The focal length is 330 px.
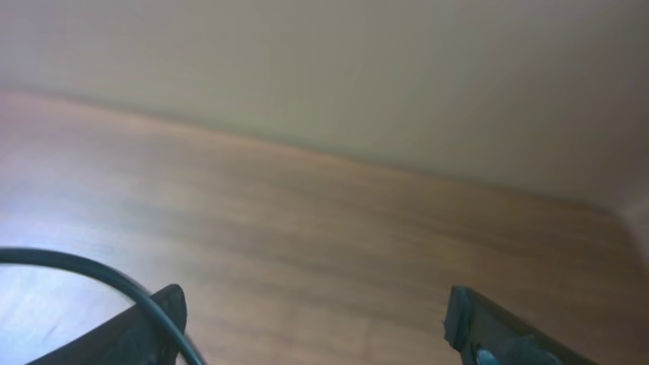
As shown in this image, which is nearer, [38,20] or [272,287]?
[272,287]

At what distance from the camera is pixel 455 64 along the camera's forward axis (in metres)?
0.471

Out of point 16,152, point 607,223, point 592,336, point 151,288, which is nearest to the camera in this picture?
point 151,288

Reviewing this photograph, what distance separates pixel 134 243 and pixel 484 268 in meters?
0.527

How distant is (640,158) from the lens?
0.524 m

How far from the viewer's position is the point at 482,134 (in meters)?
0.552

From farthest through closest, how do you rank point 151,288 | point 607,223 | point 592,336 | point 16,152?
point 607,223
point 16,152
point 592,336
point 151,288

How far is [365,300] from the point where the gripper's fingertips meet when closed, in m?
0.391

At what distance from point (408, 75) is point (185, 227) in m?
0.406

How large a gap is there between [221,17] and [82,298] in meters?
0.425

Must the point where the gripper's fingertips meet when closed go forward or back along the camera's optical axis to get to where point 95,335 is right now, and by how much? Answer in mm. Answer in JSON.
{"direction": "back", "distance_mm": 32}

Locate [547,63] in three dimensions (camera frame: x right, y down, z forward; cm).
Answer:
(30.8, -16.2, 44.4)

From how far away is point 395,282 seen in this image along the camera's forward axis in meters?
0.482

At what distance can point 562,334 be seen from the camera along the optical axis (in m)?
0.468

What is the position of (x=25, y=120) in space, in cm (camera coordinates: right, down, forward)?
(-51.5, -10.8, 56.8)

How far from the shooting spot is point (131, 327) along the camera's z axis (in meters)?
0.067

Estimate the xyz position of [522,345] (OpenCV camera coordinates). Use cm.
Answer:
(3.9, 3.2, 6.3)

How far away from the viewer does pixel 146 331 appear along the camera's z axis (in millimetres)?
72

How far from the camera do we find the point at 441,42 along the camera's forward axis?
0.452 meters

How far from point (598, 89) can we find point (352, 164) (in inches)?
14.90

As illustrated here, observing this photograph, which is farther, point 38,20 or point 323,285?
point 38,20

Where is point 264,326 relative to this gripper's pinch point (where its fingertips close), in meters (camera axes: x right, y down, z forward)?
(-0.073, 0.151, 0.325)

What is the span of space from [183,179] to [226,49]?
0.222 m

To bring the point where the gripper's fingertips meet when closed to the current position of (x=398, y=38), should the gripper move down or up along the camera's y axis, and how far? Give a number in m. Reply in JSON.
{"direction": "up", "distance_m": 0.238}

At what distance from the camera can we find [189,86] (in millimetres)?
588

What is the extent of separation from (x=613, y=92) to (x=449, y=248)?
1.036 ft

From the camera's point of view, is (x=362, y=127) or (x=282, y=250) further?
(x=362, y=127)
